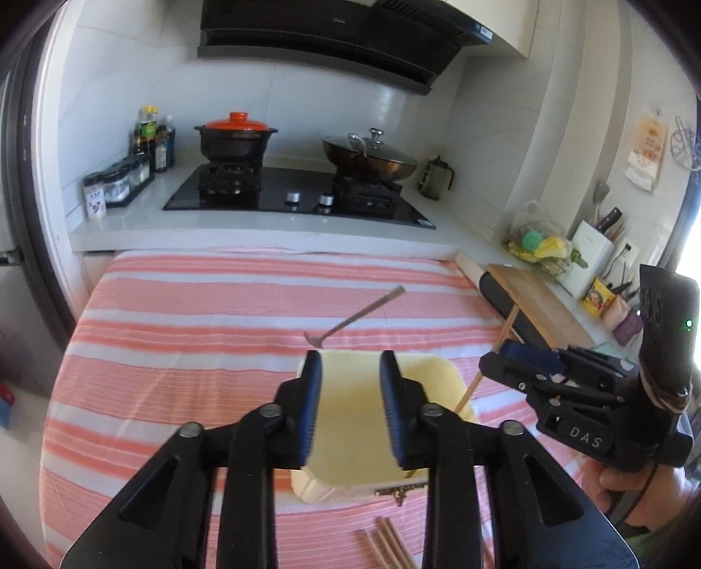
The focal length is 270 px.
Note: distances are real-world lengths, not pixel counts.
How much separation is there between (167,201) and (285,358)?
0.524 m

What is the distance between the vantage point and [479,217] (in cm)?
89.5

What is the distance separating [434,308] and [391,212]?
360 millimetres

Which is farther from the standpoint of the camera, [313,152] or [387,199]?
[313,152]

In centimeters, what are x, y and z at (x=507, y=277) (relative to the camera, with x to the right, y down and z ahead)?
(40.1, -3.1, 59.8)

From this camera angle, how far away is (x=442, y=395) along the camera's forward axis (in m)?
0.255

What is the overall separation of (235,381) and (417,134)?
1162mm

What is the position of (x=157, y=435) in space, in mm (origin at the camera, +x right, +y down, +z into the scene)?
(-221, 169, 221)

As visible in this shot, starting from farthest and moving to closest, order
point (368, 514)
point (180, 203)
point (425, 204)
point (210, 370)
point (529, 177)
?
point (425, 204) → point (529, 177) → point (180, 203) → point (210, 370) → point (368, 514)

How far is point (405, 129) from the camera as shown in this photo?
100.2 centimetres

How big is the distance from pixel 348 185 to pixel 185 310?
602 millimetres

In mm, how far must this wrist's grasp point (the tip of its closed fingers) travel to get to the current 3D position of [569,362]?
174

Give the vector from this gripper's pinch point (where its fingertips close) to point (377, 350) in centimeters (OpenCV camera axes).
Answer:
(4.7, 6.1, 29.0)

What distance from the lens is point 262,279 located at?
0.492 metres

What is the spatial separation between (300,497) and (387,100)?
1224 millimetres

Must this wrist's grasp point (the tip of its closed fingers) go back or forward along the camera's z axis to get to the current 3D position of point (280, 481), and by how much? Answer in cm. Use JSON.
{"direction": "forward", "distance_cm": 10.2}

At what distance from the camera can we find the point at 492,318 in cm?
56.8

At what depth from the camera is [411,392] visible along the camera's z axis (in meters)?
0.093

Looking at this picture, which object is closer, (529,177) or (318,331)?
(318,331)

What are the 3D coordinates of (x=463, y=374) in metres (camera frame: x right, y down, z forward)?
(0.195, 0.144, 0.412)

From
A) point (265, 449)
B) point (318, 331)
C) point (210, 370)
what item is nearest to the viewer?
point (265, 449)

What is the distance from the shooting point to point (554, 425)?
0.092 metres

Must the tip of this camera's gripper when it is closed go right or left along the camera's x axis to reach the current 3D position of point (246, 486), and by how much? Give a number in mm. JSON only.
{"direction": "left", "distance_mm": 23}

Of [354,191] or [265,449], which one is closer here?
[265,449]

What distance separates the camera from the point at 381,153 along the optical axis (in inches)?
27.43

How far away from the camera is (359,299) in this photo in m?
0.514

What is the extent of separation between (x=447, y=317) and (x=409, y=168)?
0.480m
